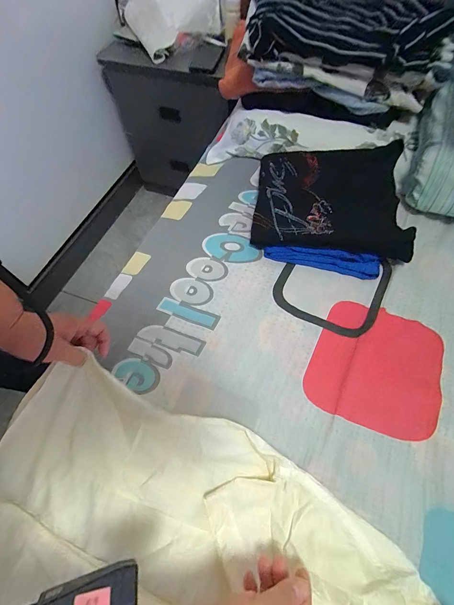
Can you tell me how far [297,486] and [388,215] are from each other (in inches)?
19.45

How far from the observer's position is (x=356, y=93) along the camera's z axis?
586mm

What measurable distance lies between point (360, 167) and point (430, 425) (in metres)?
0.49

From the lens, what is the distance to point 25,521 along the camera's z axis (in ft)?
1.18

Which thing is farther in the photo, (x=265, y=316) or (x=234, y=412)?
(x=265, y=316)

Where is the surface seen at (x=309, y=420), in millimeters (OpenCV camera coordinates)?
(118, 169, 414)

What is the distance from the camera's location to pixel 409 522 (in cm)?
35.5

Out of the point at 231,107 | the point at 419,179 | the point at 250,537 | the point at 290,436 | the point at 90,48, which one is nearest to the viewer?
the point at 250,537

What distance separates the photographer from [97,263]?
46.52 inches

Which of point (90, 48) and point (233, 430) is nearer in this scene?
point (233, 430)

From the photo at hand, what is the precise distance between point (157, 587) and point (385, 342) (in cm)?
45.0

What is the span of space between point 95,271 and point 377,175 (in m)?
1.03

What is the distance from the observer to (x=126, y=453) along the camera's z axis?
0.37 meters

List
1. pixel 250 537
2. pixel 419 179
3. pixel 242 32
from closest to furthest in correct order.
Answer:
pixel 250 537 < pixel 419 179 < pixel 242 32

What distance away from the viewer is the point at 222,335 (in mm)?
473

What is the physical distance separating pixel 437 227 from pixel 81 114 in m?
1.32

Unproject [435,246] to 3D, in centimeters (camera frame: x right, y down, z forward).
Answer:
(39.7, -10.6, 55.0)

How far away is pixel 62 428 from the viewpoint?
0.38m

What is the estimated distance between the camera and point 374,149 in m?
0.60

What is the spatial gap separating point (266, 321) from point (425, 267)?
0.32 meters

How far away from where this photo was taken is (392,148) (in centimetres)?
58.6

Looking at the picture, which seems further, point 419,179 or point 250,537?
point 419,179

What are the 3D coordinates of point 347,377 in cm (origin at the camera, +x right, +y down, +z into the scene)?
(18.6, 11.7, 44.6)
